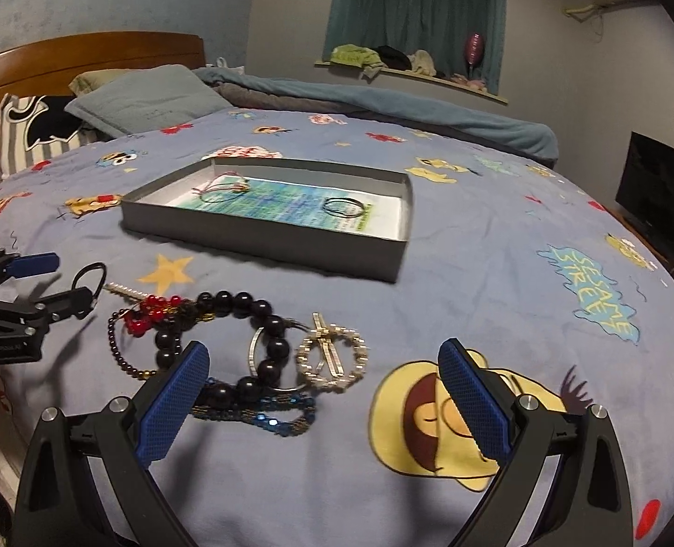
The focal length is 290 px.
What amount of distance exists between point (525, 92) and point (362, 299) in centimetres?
260.1

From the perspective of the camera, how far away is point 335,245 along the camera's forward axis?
0.205 m

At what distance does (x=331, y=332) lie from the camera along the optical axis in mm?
171

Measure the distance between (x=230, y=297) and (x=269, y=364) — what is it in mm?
59

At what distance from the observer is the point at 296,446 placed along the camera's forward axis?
0.413 ft

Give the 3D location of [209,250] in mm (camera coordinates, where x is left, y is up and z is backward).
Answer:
(111, 20, -232)

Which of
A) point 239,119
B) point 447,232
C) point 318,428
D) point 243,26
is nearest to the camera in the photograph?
point 318,428

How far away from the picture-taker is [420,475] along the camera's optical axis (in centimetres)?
11.3

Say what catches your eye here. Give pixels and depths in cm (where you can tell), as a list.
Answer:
- black bead bracelet [250,333]
- round rhinestone clip [331,360]: 15.9 cm
- thin dark ring bracelet [343,205]
- wooden headboard [67,53]
- grey shallow box [273,239]: 21.5 cm
- pink cord bracelet [224,187]

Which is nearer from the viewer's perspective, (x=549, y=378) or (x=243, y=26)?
(x=549, y=378)

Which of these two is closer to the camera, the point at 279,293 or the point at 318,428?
the point at 318,428

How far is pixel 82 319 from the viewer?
0.161 meters

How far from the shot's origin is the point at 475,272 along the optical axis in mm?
235

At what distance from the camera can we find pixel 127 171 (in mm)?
413

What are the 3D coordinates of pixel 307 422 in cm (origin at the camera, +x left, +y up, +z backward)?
(1.5, -7.8, -13.6)

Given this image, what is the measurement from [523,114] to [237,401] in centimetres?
268.4

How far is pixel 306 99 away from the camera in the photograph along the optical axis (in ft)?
3.648

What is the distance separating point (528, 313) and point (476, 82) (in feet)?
8.578
